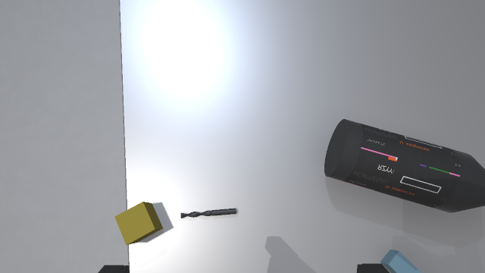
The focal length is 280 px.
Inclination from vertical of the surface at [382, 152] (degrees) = 86
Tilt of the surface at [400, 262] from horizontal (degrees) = 0
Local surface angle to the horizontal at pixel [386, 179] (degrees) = 49
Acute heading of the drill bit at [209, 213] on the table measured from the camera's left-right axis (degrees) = 5
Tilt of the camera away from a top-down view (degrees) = 17
